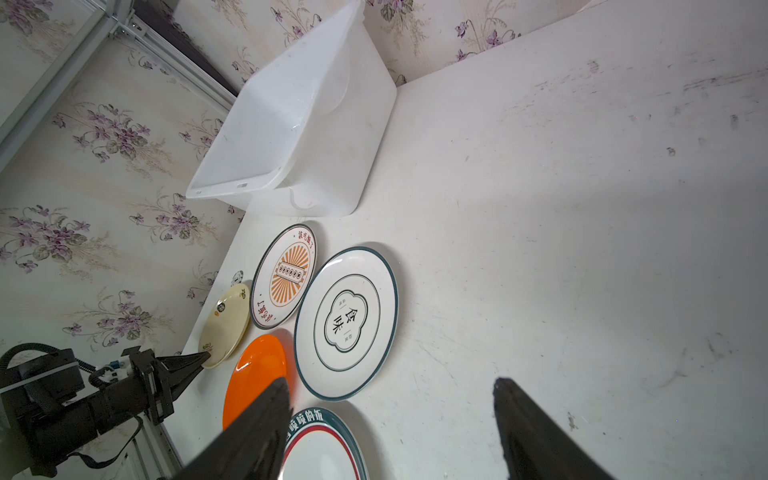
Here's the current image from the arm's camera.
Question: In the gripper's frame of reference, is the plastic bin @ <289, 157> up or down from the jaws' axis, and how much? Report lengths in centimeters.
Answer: 2.4 centimetres up

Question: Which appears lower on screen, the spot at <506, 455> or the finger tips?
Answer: the spot at <506, 455>

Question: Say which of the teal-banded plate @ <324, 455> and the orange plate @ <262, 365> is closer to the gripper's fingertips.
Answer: the teal-banded plate

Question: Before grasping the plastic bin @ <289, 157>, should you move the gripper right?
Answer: no

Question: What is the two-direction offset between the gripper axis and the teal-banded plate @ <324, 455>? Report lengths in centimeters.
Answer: 7.2 centimetres left / 25.6 centimetres down

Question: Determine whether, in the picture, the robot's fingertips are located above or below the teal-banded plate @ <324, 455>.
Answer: above

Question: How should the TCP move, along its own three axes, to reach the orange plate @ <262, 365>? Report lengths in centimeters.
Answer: 19.6 centimetres left / 27.2 centimetres down / 23.4 centimetres forward

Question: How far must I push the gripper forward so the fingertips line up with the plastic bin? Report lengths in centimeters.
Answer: 26.3 centimetres

